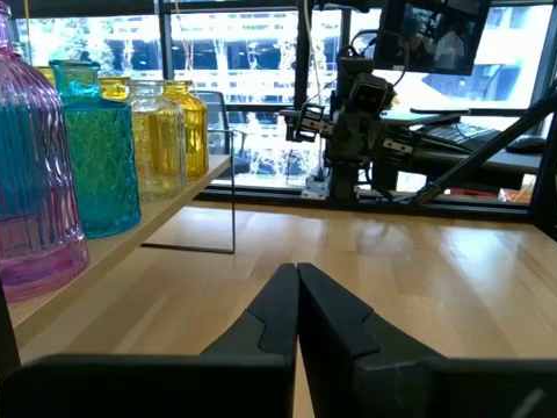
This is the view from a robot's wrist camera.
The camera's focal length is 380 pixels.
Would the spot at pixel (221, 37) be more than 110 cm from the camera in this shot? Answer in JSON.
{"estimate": true}
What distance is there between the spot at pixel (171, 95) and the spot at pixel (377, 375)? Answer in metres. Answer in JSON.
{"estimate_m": 0.401}
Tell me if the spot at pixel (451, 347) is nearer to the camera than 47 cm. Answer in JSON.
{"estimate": true}
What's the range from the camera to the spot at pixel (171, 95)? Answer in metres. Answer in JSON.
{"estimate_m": 0.402}
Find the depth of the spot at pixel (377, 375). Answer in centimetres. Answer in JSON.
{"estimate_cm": 5.2}
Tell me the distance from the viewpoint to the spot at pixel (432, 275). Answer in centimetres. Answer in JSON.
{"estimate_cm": 51.2}
